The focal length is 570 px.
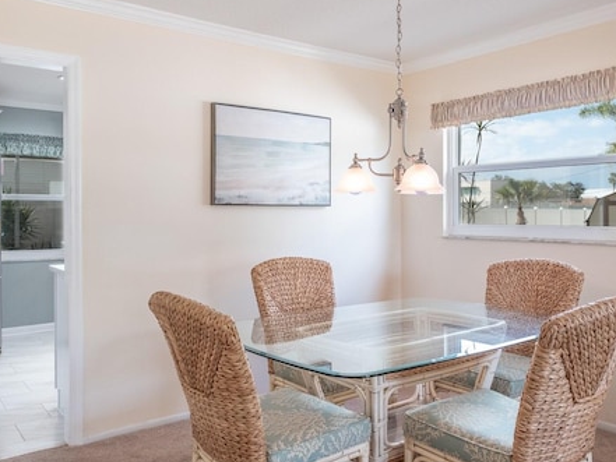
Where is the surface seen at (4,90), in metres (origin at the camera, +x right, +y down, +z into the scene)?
(-2.80, -1.30, 5.20)

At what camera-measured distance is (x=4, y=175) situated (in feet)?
18.8

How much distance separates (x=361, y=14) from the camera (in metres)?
3.22

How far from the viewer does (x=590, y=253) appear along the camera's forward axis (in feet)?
10.8

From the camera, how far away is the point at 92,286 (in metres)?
3.05

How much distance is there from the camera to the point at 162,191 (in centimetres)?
327

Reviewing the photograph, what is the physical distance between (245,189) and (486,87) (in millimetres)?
1747

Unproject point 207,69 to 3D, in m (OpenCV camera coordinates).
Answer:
(-0.61, -0.98, 3.43)

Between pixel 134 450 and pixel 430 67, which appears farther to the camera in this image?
pixel 430 67

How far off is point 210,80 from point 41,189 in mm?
3412

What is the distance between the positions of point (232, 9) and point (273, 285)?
1.54 meters

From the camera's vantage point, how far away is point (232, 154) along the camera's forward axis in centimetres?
351

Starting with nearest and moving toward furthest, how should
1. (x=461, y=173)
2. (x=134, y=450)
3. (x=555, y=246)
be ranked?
(x=134, y=450)
(x=555, y=246)
(x=461, y=173)

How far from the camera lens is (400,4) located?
3.04m

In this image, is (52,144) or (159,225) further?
(52,144)

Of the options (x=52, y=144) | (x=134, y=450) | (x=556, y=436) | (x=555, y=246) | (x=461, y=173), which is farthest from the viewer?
(x=52, y=144)

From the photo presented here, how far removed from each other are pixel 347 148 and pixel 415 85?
75cm

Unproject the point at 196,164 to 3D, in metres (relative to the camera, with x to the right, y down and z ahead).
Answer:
(-0.67, -0.40, 3.40)

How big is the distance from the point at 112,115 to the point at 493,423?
239cm

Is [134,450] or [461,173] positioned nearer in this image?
[134,450]

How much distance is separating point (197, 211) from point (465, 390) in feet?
5.86

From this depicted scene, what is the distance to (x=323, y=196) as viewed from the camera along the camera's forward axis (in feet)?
13.0

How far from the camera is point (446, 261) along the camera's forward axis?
162 inches
